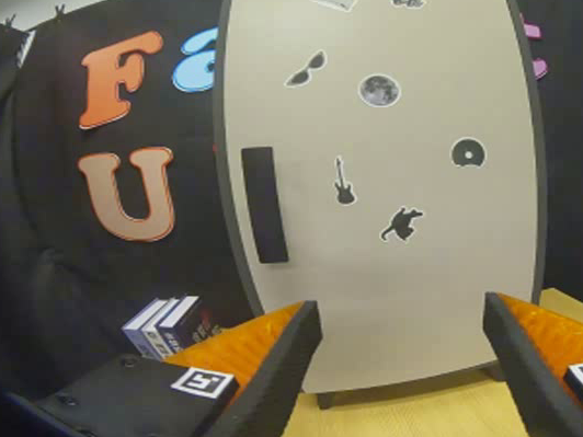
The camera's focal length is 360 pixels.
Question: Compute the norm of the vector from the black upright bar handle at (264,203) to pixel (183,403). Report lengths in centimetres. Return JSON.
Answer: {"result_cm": 28.9}

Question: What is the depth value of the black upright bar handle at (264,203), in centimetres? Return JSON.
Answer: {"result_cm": 36.0}

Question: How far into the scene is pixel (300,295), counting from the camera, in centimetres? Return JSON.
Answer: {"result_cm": 42.0}

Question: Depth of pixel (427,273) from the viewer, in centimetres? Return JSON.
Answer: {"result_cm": 40.1}

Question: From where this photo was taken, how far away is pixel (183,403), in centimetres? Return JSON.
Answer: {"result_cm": 8.0}

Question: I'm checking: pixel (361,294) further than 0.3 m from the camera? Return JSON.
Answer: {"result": true}

